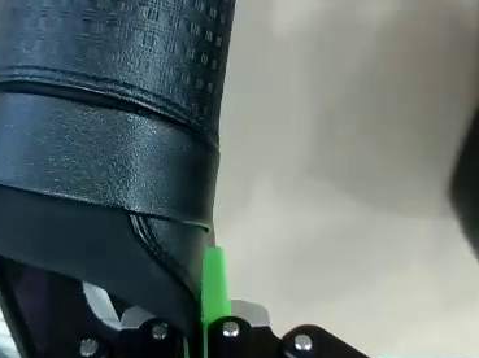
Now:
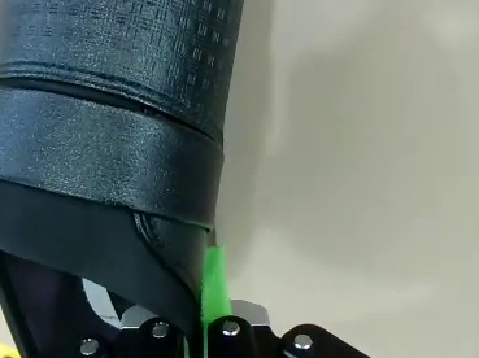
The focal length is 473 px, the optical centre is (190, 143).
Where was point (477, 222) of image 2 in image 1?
[234, 130]
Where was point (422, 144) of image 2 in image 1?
hidden
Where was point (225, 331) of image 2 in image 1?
on the gripper
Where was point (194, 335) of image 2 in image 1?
on the gripper
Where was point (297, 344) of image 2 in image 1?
on the gripper
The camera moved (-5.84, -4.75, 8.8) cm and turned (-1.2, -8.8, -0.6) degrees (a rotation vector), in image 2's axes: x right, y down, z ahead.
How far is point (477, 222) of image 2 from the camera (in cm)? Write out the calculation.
Same point in image 1: (234, 130)
Lens distortion: too large to triangulate
Depth ≈ 17.9 cm
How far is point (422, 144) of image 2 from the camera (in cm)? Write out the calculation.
Same point in image 1: hidden, so can't triangulate
Depth ≈ 17.4 cm
